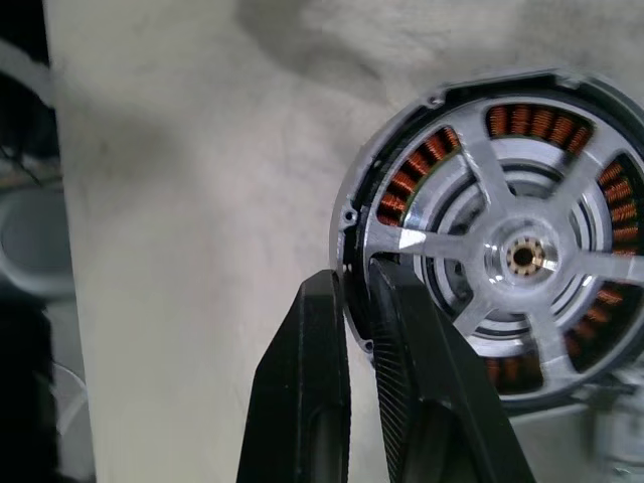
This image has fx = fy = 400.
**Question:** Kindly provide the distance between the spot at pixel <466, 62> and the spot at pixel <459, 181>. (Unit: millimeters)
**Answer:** 80

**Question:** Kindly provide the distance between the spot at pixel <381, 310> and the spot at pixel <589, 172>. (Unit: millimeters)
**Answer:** 62

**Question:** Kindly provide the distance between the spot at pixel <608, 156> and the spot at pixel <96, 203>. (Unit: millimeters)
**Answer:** 177

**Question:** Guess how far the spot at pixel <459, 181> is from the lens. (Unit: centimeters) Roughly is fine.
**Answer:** 10

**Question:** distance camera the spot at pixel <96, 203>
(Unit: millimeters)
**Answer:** 165

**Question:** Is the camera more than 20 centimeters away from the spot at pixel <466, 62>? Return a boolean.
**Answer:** False

